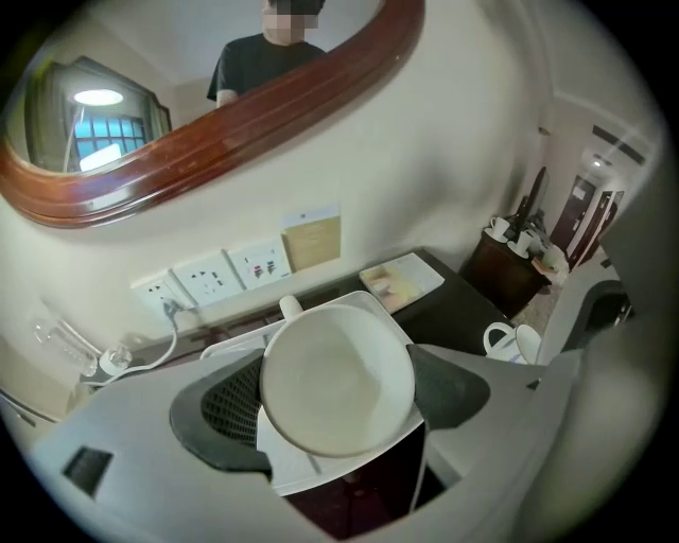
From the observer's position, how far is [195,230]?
0.18m

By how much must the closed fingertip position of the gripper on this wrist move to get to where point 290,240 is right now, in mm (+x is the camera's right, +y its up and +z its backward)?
(-84, 102, -151)

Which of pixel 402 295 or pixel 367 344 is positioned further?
pixel 402 295

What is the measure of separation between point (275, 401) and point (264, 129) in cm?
23.4

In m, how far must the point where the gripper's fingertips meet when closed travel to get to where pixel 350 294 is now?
0.19

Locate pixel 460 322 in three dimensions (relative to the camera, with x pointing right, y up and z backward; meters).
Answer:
(0.263, -0.114, -0.276)

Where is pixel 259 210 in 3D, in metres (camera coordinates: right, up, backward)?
(-0.109, 0.084, -0.209)

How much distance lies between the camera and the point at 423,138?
0.25m

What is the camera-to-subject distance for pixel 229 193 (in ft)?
0.58

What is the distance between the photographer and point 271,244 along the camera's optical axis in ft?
0.80

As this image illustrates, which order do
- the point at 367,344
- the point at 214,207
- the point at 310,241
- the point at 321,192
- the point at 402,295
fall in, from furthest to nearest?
the point at 402,295
the point at 310,241
the point at 321,192
the point at 214,207
the point at 367,344

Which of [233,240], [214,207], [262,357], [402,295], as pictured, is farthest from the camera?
[402,295]

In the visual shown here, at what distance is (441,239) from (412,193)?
30.4 centimetres

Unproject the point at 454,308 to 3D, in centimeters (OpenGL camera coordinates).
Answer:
(26.6, -8.8, -30.3)

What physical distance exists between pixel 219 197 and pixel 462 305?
1.625 ft

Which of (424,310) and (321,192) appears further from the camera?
(424,310)

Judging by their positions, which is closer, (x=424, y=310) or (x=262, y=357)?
(x=262, y=357)

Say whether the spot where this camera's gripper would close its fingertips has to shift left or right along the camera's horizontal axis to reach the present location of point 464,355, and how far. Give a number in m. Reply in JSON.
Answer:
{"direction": "right", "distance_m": 0.048}

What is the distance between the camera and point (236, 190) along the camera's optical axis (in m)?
0.18

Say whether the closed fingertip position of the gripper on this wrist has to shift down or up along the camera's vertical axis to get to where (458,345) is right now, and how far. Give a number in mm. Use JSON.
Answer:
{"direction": "down", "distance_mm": 92}

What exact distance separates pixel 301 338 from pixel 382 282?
283 millimetres

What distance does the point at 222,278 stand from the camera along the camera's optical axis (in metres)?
0.23

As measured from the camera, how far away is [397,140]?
0.23 meters

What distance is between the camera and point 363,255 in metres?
0.37

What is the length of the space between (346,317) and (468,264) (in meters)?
1.26

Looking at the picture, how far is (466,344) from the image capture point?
0.24 meters

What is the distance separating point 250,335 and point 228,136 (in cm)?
27.7
